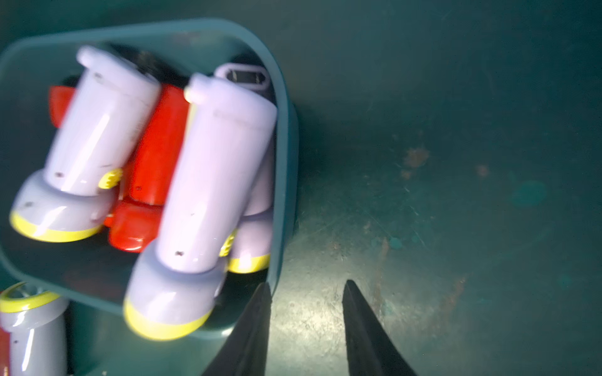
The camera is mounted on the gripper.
The z-distance from the camera to point (164, 272) is 4.1 in.
Seen from the camera, point (459, 306) lies at a depth of 5.7 in.
Relative to the camera, point (499, 209) sits at a depth of 5.5 in.
Comparing how far point (162, 303) and point (58, 325) are from the camera, the nearer is point (162, 303).
